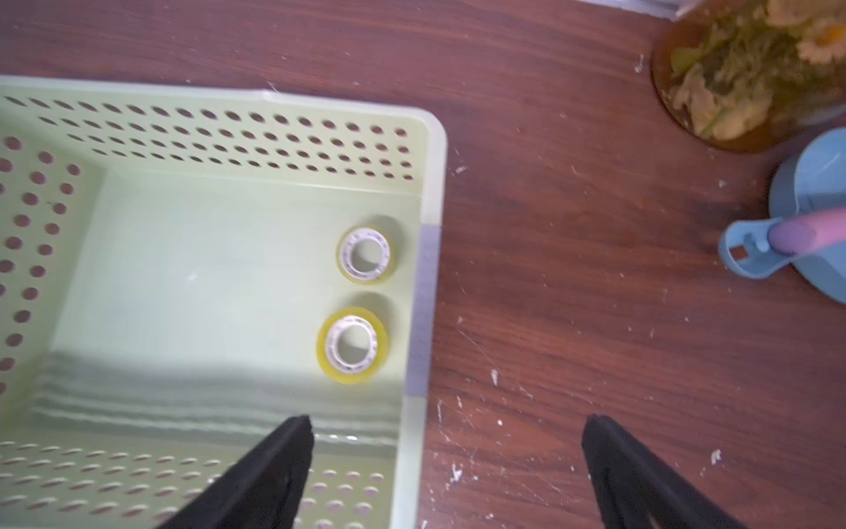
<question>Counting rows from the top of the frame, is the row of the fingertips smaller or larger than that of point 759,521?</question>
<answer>Smaller.</answer>
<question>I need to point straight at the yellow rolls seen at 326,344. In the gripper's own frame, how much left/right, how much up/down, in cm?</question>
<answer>Left by 8.4 cm / down by 5.2 cm.</answer>
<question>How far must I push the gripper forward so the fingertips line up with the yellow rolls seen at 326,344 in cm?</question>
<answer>About 10.2 cm.</answer>
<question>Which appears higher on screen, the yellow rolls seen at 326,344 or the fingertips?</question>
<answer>The yellow rolls seen at 326,344.</answer>
